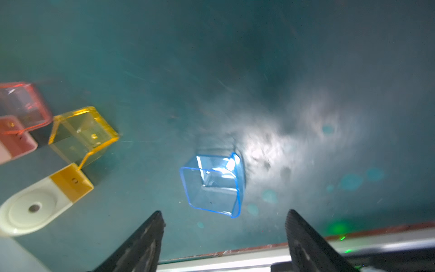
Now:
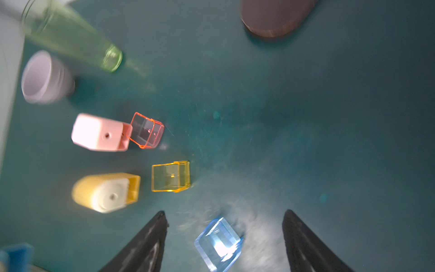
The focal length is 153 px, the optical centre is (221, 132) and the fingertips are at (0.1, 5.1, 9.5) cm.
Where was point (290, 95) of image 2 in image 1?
out of view
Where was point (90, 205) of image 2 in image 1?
[5, 232]
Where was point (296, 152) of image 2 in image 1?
out of view
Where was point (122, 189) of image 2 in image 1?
[47, 191]
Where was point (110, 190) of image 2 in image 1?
[22, 204]
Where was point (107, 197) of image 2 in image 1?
[26, 212]
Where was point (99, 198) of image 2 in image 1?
[9, 221]
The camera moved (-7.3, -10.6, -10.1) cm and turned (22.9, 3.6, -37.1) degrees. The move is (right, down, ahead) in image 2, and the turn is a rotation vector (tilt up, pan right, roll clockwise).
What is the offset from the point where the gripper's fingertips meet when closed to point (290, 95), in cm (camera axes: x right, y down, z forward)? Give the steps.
In image 1: out of view, so can't triangulate
Estimated depth ~ 25.7 cm
Right of the camera ~ 11.5 cm
Down from the camera ~ -5.9 cm
From the fingertips = (right, down, depth) - fingertips = (11.5, -5.9, 25.7) - (0.1, 5.1, 9.5) = (11.4, -11.0, 16.2) cm
Would closing now pinch that exact spot? no
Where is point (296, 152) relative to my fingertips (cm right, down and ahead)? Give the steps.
In image 1: out of view, so can't triangulate
Estimated depth ~ 24.1 cm
Right of the camera ~ 11.7 cm
Down from the camera ~ 2.9 cm
From the fingertips = (right, down, depth) - fingertips = (11.7, 2.9, 24.1) - (0.1, 5.1, 9.5) = (11.6, -2.2, 14.6) cm
Would closing now pinch that exact spot? no
